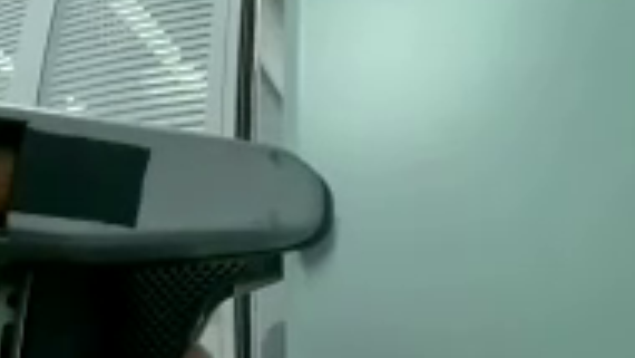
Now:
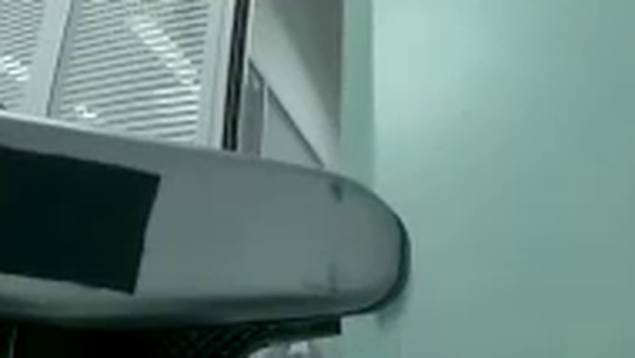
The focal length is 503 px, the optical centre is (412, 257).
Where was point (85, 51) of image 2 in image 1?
[81, 22]
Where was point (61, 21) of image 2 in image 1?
out of view
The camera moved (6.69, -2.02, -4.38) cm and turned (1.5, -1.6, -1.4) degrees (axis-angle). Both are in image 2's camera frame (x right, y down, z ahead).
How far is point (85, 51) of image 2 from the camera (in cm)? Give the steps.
In image 1: (81, 22)
Lens distortion: too large to triangulate
Depth by eye ≈ 84.5 cm
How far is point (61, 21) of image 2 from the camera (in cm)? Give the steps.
In image 1: out of view, so can't triangulate
Depth by eye ≈ 86.2 cm
